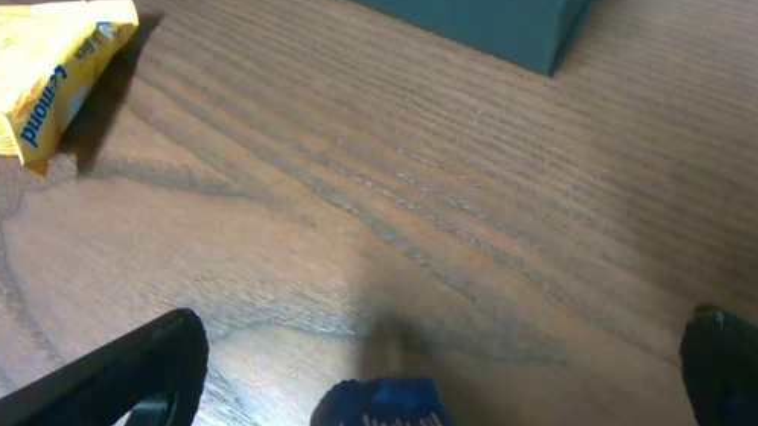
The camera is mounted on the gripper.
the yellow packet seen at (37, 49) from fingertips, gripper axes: 14.5 centimetres to the left, 3.6 centimetres up, 10.4 centimetres forward
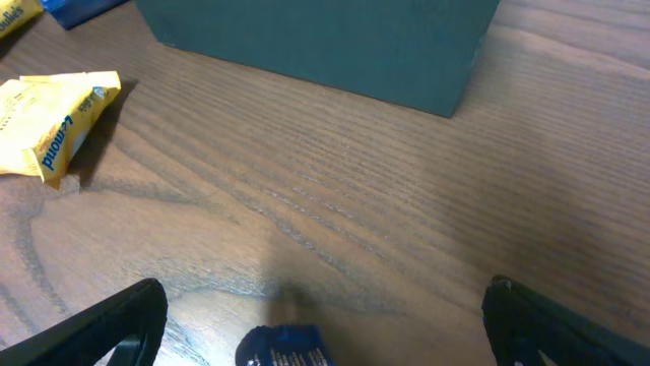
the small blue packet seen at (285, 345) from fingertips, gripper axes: 1.3 centimetres to the left, 3.2 centimetres down, 1.2 centimetres forward
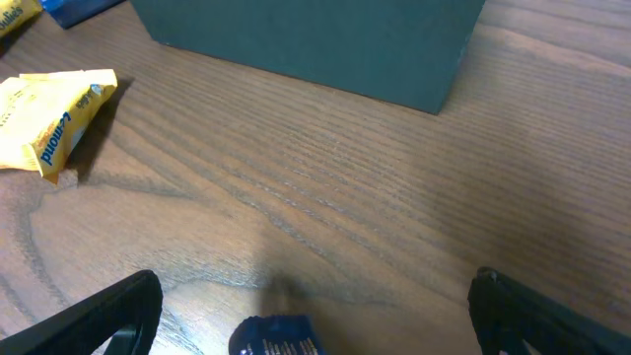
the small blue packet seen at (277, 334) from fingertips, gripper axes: 1.3 centimetres to the left, 3.2 centimetres down, 1.2 centimetres forward
